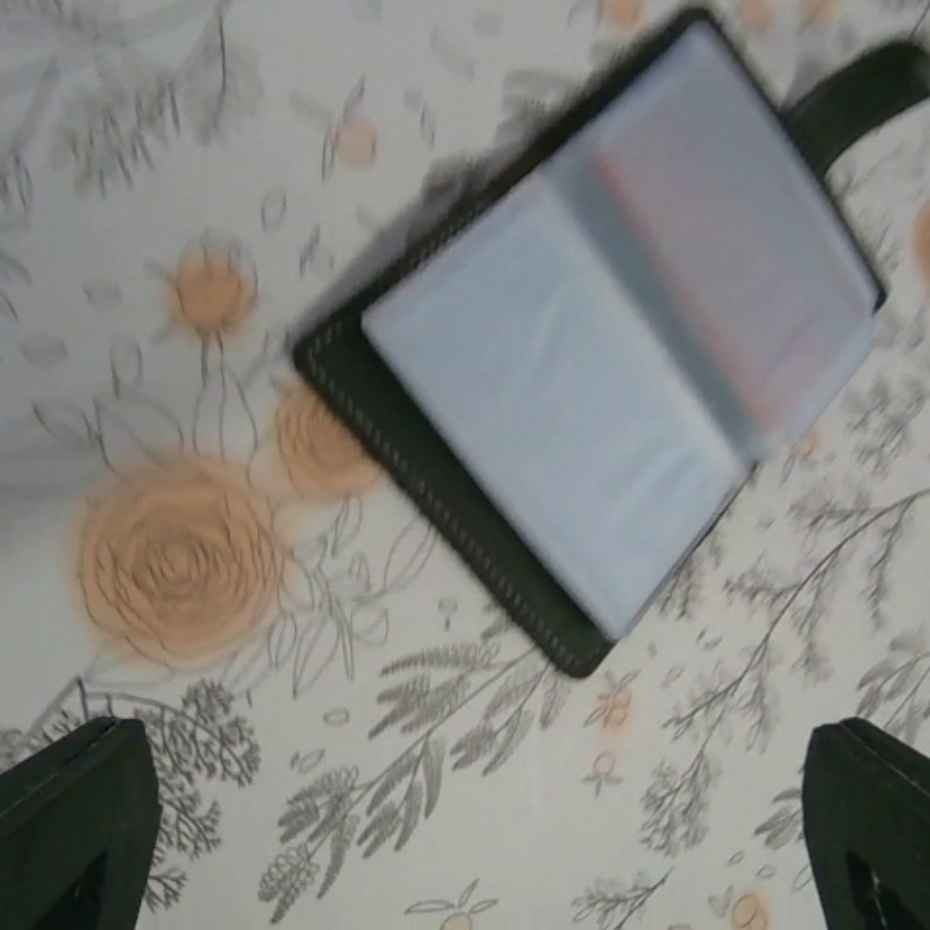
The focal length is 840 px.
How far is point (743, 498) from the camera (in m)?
0.233
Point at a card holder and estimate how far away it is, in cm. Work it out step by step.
Pixel: (661, 276)
Edges: (506, 148), (809, 417)
Apparent size = sqrt((809 - 506)**2 + (417 - 148)**2) = 405 px
Actual size ~ 10.6 cm
Distance from the camera = focal length * actual size / apparent size = 840 * 10.6 / 405 = 22.0 cm
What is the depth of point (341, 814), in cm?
17.9
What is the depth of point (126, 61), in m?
0.166
